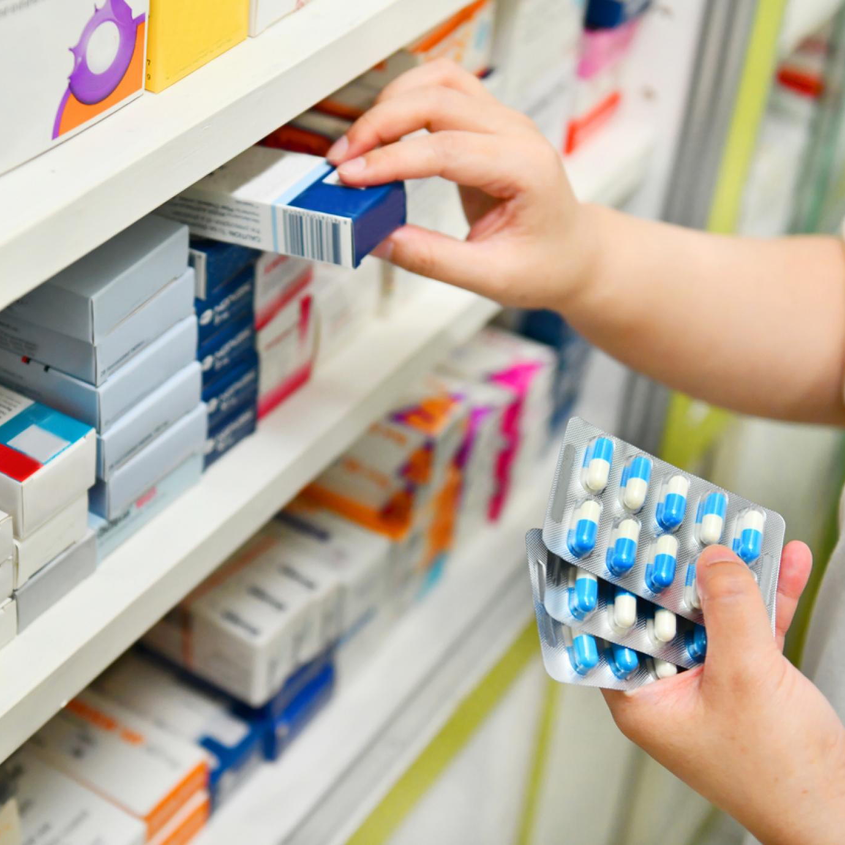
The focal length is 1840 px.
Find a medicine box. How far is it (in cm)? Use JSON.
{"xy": [288, 208], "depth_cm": 73.3}
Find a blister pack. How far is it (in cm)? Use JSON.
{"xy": [651, 522], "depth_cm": 69.1}
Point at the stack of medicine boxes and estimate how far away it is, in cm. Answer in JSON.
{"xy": [113, 366], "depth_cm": 73.1}
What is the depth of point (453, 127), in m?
0.787
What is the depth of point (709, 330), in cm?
90.6
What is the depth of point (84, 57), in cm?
65.2
